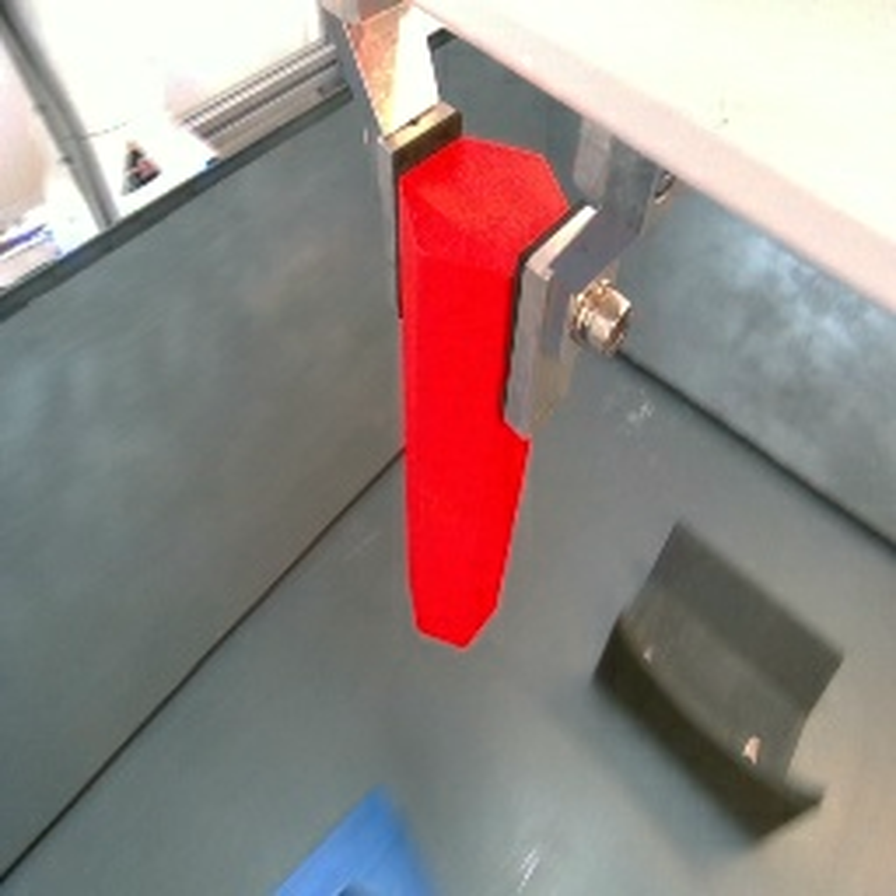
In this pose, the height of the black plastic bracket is 7 centimeters.
